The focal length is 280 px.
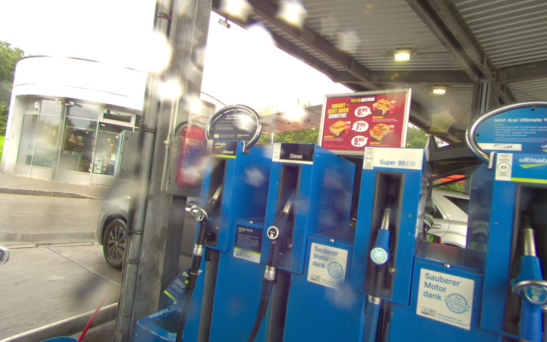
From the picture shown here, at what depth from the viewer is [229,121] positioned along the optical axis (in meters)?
1.52

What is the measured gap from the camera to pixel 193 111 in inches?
76.3

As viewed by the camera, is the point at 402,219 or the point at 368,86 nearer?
the point at 368,86

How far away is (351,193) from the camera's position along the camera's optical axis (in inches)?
61.9

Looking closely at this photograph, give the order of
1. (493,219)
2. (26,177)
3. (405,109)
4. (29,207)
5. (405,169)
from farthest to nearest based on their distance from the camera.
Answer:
(26,177), (29,207), (493,219), (405,109), (405,169)

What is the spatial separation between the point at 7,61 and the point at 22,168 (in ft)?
92.7

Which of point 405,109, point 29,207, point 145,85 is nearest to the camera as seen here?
point 405,109

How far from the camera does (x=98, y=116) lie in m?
16.0

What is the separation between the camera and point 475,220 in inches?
45.1

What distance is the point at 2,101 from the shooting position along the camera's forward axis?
3216 cm

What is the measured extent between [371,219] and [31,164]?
53.4 feet

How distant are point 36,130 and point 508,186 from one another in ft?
56.5

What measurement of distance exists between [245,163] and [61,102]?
1516 cm

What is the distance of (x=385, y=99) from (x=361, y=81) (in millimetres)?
227

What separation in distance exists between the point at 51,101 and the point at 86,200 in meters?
7.34

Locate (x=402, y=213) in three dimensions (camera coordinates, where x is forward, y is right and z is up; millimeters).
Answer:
(2226, 1008, -262)

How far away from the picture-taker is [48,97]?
1317 cm

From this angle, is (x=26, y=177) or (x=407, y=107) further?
(x=26, y=177)

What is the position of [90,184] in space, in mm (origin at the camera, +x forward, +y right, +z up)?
(12961, -8489, -277)

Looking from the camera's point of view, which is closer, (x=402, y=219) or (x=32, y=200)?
(x=402, y=219)

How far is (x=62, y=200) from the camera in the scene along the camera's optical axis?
8793mm

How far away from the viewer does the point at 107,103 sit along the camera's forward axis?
41.9ft

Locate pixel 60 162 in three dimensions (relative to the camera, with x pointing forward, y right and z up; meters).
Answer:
(12.94, -9.88, 0.71)
